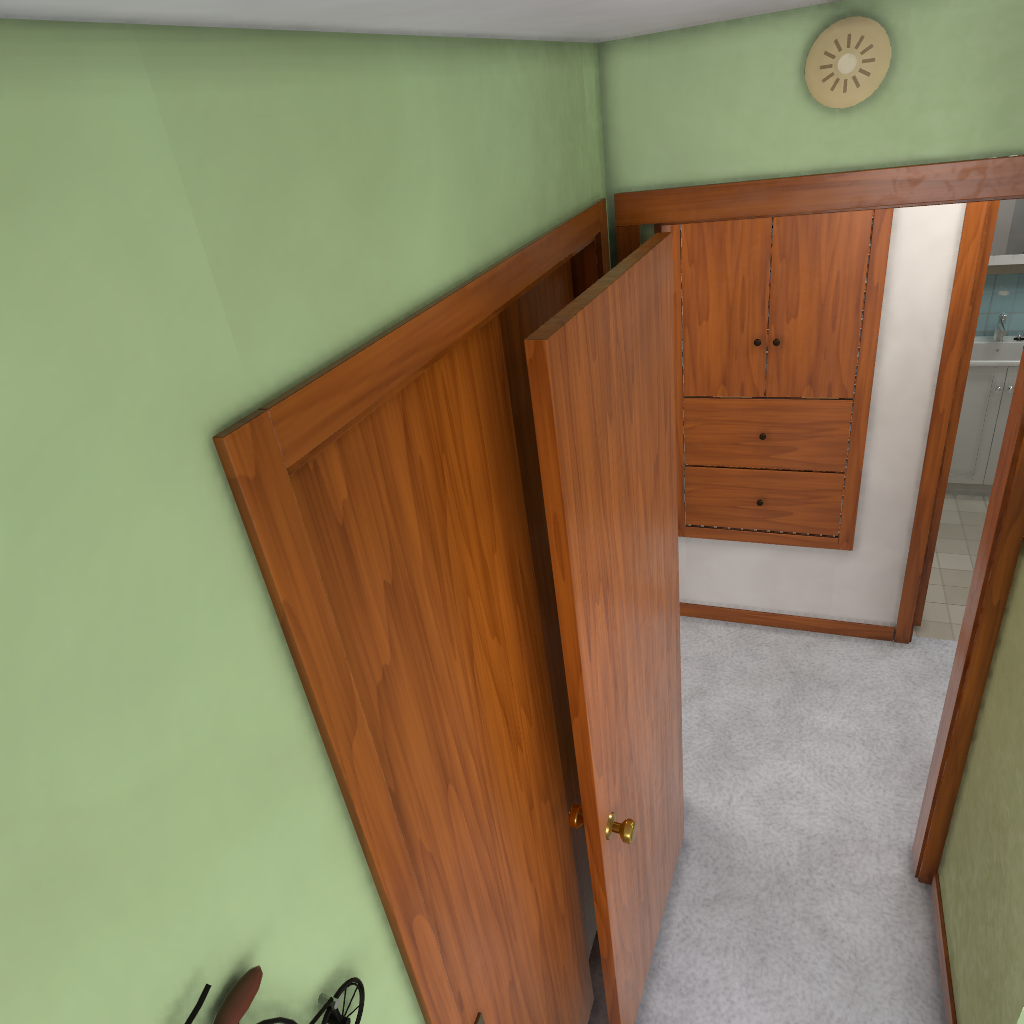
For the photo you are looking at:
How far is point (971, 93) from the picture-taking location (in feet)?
4.358

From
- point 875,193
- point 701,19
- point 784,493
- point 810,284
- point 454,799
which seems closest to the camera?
point 454,799

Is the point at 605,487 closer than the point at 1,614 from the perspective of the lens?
No

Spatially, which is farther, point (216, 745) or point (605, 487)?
point (605, 487)

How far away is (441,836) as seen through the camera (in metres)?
1.095

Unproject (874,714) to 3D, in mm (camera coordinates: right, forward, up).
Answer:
(1485, 2963, -830)

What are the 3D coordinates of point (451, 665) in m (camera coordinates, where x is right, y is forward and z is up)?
(-0.091, 1.085, -0.230)

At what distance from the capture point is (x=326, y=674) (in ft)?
2.470

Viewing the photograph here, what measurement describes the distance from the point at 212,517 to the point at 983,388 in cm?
439.9

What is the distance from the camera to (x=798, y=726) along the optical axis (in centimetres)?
296.1

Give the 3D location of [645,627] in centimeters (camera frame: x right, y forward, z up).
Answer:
(31.9, 172.6, -27.6)

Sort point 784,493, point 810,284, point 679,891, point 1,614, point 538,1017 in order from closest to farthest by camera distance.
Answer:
point 1,614 < point 538,1017 < point 679,891 < point 810,284 < point 784,493

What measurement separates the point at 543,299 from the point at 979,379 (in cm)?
347.8

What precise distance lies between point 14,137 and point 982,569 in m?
2.039

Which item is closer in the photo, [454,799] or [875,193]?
[454,799]

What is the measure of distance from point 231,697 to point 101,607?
0.166 m

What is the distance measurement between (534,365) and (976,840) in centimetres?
180.3

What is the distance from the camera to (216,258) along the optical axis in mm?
594

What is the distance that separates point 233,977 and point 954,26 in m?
1.781

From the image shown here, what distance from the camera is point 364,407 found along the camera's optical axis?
78.3 centimetres

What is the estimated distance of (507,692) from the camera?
1311 mm

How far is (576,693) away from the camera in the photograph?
4.402ft

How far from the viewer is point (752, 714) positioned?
3047 mm
